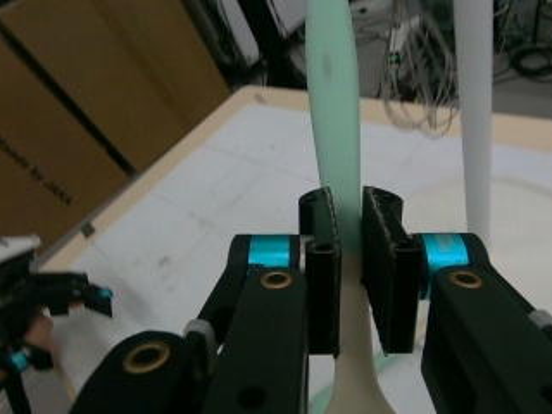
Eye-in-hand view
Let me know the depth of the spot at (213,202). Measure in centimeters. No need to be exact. I'd say 58cm.
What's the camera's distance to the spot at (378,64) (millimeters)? It's roughly 1896mm from the lens.
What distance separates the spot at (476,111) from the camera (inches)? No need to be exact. It's 9in away.
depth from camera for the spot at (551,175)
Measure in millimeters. Somewhere near 368mm.
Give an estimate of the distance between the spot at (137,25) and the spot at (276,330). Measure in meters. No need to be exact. ~2.14m
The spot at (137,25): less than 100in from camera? yep
